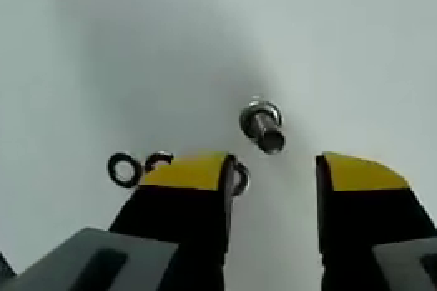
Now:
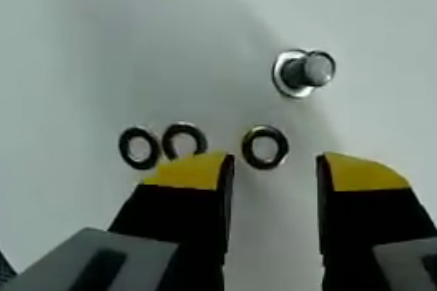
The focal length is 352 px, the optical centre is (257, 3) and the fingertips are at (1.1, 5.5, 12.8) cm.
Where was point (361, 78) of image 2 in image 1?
[345, 105]
